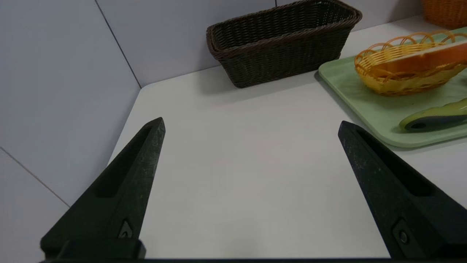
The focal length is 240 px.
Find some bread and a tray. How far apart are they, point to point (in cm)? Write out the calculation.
Bread: pixel (428, 58), depth ≈ 29.1 cm
Tray: pixel (381, 110), depth ≈ 35.9 cm
Gap across the image ≈ 6.1 cm
Depth gap = 35.9 - 29.1 = 6.8 cm
Distance = sqrt(gap across the image^2 + depth gap^2) = sqrt(6.1^2 + 6.8^2) = 9.1 cm
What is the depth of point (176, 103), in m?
0.532
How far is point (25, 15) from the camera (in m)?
0.327
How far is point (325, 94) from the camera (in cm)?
43.1
